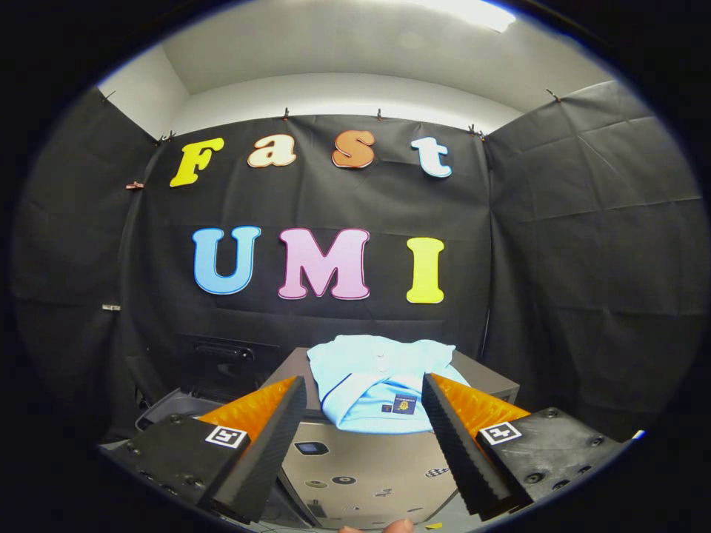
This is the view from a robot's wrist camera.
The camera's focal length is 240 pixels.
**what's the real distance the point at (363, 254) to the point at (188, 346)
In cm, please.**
75.1

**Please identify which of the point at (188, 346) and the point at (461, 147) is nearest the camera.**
point at (188, 346)

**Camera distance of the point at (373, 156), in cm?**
107.9

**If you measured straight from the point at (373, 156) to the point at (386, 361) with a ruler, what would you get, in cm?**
106.1

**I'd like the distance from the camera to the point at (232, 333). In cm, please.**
85.4

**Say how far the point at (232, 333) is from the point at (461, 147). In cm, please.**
155.3

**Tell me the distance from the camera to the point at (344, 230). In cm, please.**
100.1

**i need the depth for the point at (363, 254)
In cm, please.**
99.0

